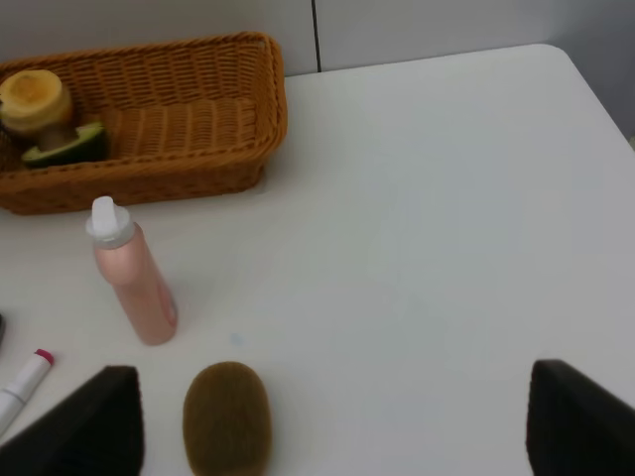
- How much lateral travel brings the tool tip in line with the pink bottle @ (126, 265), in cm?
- left by 12.2 centimeters
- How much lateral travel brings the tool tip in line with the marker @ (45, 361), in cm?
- left by 19.7 centimeters
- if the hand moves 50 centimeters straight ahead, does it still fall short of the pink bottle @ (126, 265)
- no
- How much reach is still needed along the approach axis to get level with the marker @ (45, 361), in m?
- 0.269 meters
